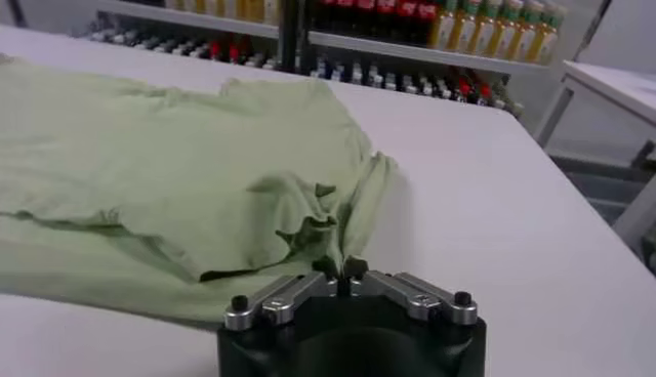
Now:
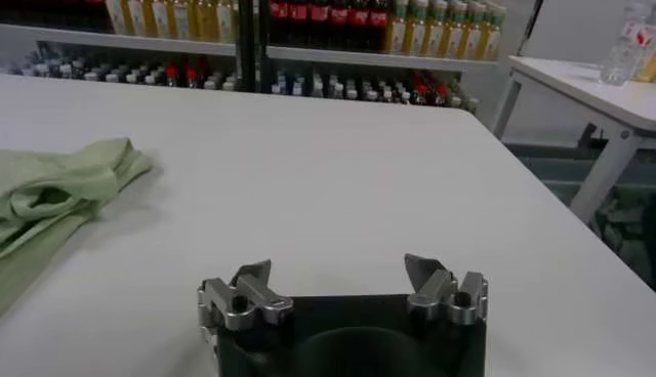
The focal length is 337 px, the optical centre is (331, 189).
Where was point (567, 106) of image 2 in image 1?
[623, 119]
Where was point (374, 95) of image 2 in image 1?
[413, 91]
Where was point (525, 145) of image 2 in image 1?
[571, 160]
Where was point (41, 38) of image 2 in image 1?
[101, 8]
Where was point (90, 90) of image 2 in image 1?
[135, 58]
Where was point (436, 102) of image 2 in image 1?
[477, 103]
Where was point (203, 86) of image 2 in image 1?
[244, 65]
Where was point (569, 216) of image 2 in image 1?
[609, 234]
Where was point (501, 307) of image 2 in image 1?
[519, 319]
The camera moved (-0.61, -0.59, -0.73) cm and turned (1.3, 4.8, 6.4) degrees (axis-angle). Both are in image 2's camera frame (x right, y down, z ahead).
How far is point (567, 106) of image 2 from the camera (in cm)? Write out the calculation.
In image 1: (623, 119)
Lens distortion: small
Without the rotation = (623, 119) rotated by (-1.3, -4.8, -6.4) degrees = (567, 103)
Disparity in y = 103 − 106 = -3 px, too small to triangulate
Depth by eye ≈ 89.3 cm
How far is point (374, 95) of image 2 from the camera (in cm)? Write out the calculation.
In image 1: (413, 91)
Lens distortion: small
Without the rotation = (413, 91) rotated by (-1.3, -4.8, -6.4) degrees = (373, 94)
Disparity in x = 373 − 374 = -1 px, too small to triangulate
Depth by eye ≈ 133.5 cm
